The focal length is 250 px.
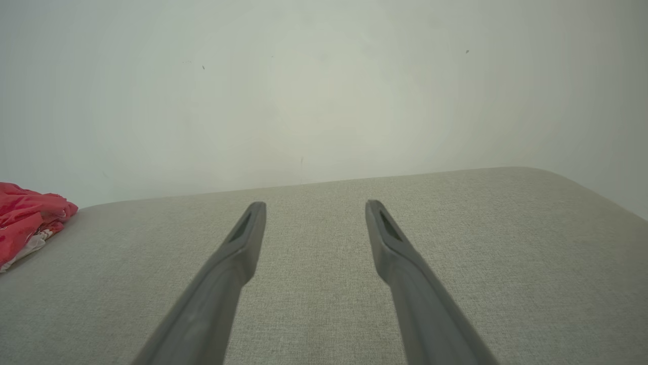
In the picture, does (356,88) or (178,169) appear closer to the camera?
(356,88)

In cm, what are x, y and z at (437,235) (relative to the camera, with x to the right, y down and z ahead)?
(13.2, 3.9, 29.0)

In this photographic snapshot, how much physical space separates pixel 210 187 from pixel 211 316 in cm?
69.8

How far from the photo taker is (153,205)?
0.486 metres

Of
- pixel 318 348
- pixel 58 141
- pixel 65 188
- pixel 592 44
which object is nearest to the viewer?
pixel 318 348

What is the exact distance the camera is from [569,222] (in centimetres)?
28.4

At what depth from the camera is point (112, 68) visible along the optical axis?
577 mm

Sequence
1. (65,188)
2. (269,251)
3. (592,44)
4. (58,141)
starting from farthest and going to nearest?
(65,188), (58,141), (592,44), (269,251)

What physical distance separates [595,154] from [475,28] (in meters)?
0.412

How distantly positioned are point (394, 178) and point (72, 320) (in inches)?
18.79

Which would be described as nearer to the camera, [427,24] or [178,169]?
[427,24]

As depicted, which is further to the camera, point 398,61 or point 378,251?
point 398,61

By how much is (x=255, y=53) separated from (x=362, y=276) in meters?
0.527

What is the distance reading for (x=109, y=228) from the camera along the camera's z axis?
1.381 ft

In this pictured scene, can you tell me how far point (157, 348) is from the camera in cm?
5.4

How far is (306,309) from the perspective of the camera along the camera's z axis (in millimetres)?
228

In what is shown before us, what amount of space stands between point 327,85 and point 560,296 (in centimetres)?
52.6

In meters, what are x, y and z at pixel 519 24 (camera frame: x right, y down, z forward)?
(0.382, -0.348, 0.466)

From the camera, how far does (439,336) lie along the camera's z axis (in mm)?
59

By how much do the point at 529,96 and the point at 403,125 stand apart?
267mm

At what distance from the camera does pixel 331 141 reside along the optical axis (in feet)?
1.993

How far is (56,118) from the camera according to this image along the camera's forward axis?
647 millimetres

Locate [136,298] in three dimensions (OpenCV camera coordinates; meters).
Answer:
(-0.206, 0.105, 0.265)
